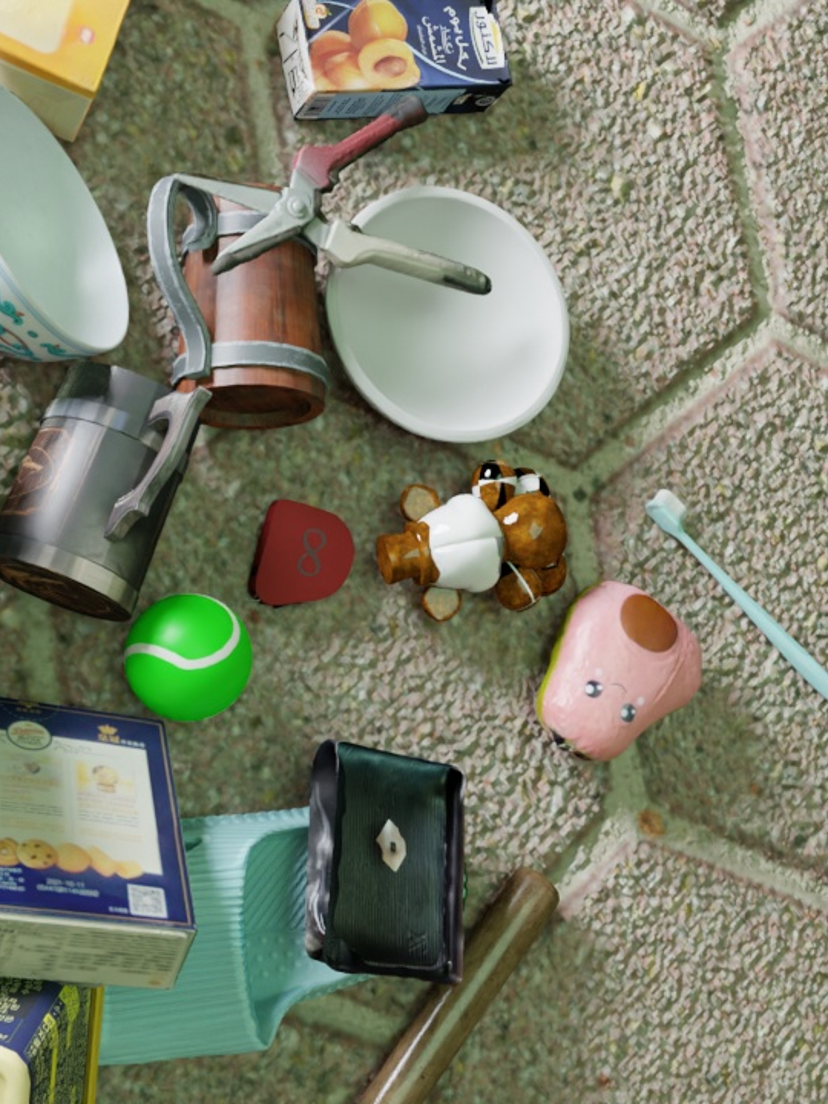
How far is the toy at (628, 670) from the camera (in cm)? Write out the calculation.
Edge pixels: (552, 734), (672, 613)
Real span: about 9.8 cm
Span in the image = sqrt((672 - 552)^2 + (734 - 613)^2) = 170 px
Focal length: about 1410 px
Distance from the camera = focal length * real span / span in the image = 1410 * 9.8 / 170 = 81.3 cm
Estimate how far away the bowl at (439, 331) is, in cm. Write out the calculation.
Edge pixels: (445, 186), (445, 442)
Real span: about 14.6 cm
Span in the image = 442 - 186 = 256 px
Distance from the camera = focal length * real span / span in the image = 1410 * 14.6 / 256 = 80.4 cm
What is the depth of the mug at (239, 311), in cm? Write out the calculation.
Edge pixels: (220, 181), (259, 430)
Real span: about 13.1 cm
Span in the image = sqrt((259 - 220)^2 + (430 - 181)^2) = 252 px
Distance from the camera = focal length * real span / span in the image = 1410 * 13.1 / 252 = 73.3 cm
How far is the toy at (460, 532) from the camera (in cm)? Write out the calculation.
Edge pixels: (376, 540), (567, 540)
Real span: about 10.7 cm
Span in the image = 567 - 376 = 191 px
Distance from the camera = focal length * real span / span in the image = 1410 * 10.7 / 191 = 79.0 cm
